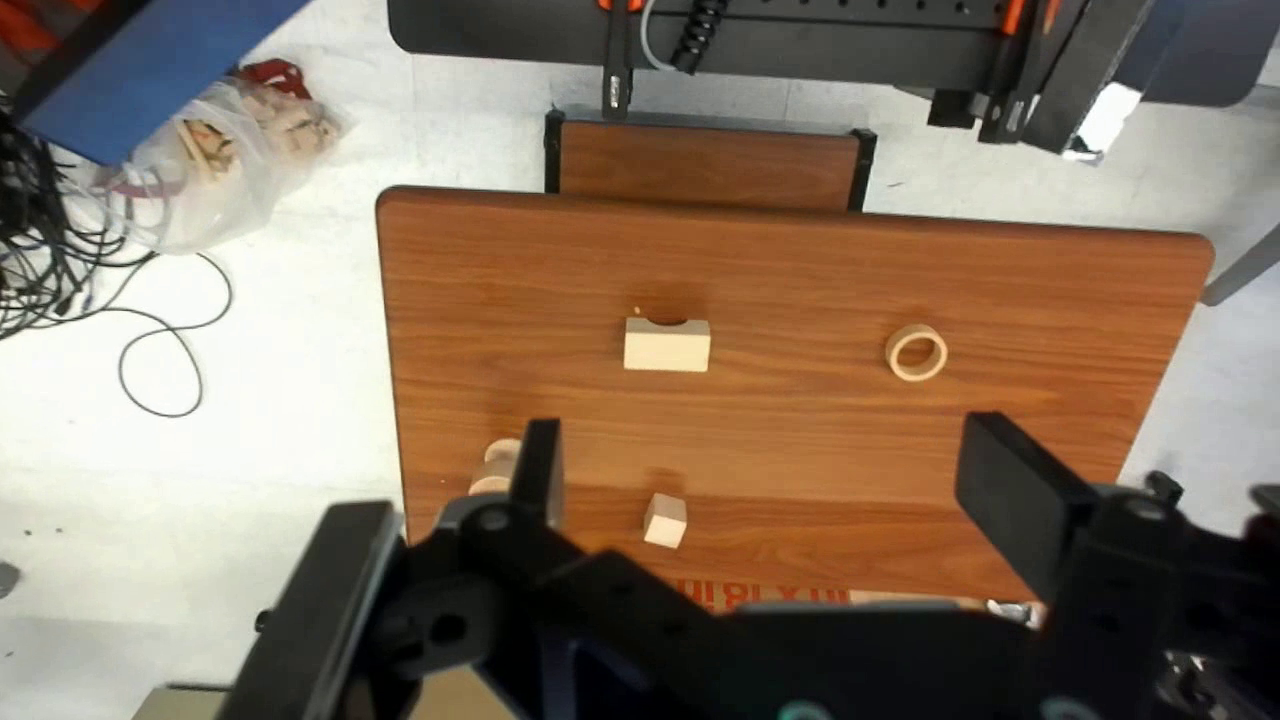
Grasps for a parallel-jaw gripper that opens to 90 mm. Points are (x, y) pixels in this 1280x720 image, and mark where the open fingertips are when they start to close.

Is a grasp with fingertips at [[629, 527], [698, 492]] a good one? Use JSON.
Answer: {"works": true}

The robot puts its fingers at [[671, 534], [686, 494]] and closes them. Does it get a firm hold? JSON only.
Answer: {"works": true}

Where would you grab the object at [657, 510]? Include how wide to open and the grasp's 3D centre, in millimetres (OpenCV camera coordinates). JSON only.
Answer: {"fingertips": [[637, 505], [693, 518]], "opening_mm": 50, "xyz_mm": [21, 130, 628]}

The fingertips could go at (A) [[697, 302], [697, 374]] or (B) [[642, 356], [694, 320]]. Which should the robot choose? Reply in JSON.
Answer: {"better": "A", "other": "too_narrow"}

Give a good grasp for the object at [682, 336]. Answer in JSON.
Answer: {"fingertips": [[617, 339], [719, 333]]}

